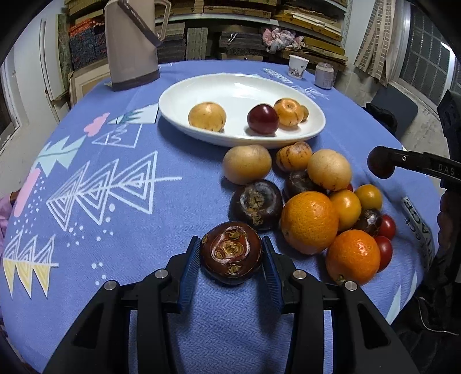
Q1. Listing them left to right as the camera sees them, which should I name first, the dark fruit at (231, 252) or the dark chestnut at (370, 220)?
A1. the dark fruit

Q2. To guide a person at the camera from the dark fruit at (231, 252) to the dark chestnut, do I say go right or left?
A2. right

